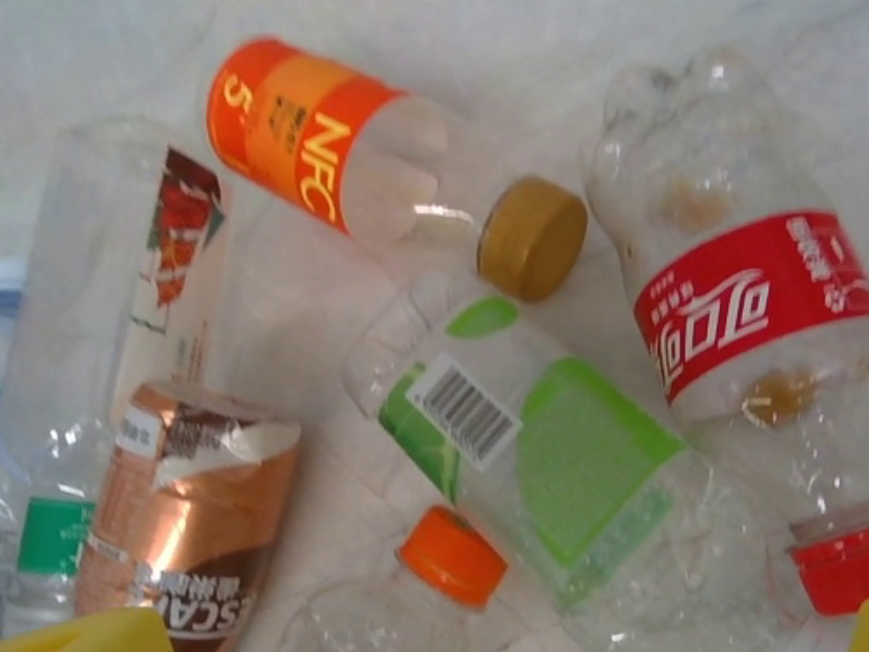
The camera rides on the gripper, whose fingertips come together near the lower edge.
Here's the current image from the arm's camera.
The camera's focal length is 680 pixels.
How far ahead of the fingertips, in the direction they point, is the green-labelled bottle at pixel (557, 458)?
7.9 cm.
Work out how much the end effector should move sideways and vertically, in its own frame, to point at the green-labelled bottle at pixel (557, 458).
Right 1.4 cm / down 2.1 cm.
